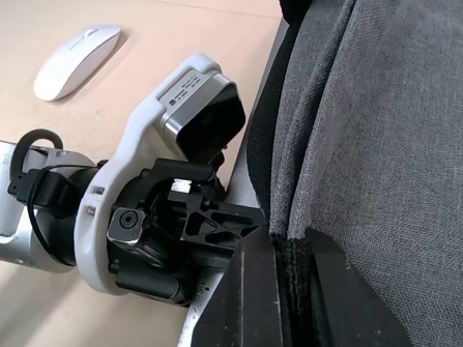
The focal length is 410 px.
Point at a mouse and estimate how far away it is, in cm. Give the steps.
Location: (81, 55)
Edge pixels: (38, 97), (110, 25)
Span in the image = sqrt((110 - 38)^2 + (97 - 25)^2) = 102 px
Physical span: about 10.7 cm
Depth = focal length * physical span / span in the image = 410 * 10.7 / 102 = 43.0 cm
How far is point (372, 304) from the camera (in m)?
0.068
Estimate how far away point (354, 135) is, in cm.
12.5
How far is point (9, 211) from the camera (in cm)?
18.4
